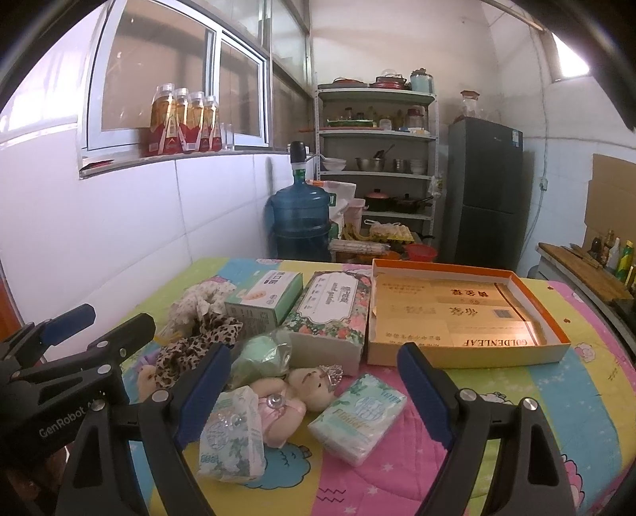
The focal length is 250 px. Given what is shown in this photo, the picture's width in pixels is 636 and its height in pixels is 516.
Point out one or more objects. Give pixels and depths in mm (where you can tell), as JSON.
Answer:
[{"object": "water jug", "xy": [300, 220]}, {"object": "dark fridge", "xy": [482, 190], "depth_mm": 1491}, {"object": "open orange-rimmed box", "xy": [536, 301]}, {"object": "small bear", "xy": [298, 392], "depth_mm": 199}, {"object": "pale blue tissue pack", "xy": [357, 416], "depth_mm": 171}, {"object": "floral tissue box", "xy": [332, 313], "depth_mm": 250}]

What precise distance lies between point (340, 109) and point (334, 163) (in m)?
0.617

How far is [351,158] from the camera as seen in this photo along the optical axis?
2.071 m

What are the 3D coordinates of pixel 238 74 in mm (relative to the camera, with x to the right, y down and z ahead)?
(-354, -939, 790)

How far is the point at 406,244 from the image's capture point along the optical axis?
1430mm

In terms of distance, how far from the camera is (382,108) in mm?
1807

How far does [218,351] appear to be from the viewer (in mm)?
103

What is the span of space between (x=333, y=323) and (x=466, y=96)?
2.427m

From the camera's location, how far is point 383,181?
209.5 cm

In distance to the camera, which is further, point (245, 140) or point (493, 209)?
point (493, 209)

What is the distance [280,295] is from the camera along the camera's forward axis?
0.887 feet

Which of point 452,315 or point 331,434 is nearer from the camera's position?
point 331,434

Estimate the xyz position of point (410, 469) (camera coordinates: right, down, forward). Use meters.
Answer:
(0.078, 0.157, 0.141)

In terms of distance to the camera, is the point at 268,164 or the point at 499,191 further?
the point at 499,191

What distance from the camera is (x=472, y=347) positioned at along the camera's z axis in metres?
0.215

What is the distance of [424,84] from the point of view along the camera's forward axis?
53.83 inches

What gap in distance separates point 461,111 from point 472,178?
78.0 centimetres

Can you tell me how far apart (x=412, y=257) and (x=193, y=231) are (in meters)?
1.049
